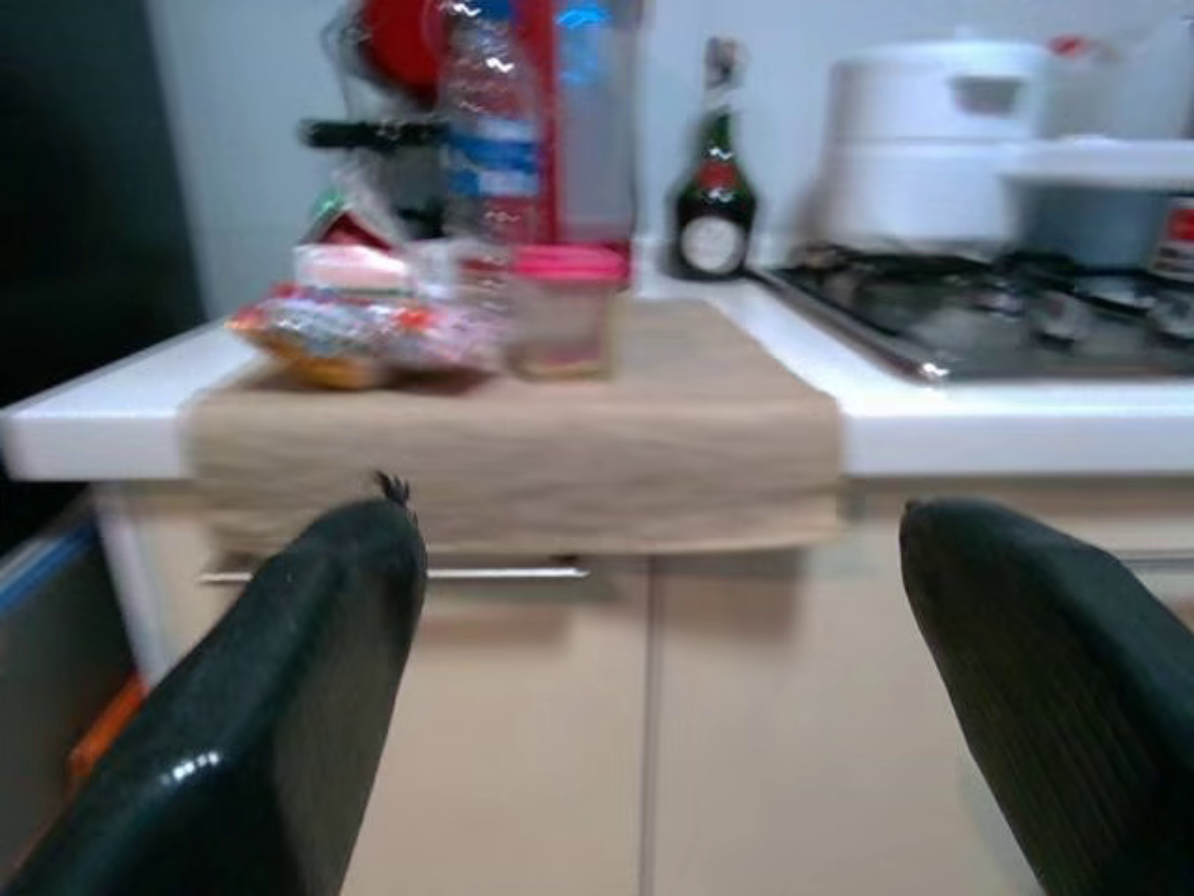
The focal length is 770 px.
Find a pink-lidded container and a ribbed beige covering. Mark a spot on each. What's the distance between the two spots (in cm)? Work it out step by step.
Pink-lidded container: at (566, 290), depth ~ 38.5 cm
Ribbed beige covering: at (702, 448), depth ~ 36.5 cm
Gap across the image ~ 10.4 cm
Depth gap = 38.5 - 36.5 = 2.0 cm
Total distance = sqrt(gap across the image**2 + depth gap**2) = sqrt(10.4**2 + 2.0**2) = 10.6 cm
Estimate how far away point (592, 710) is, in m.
0.448
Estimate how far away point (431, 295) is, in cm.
39.3
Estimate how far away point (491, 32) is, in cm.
46.9
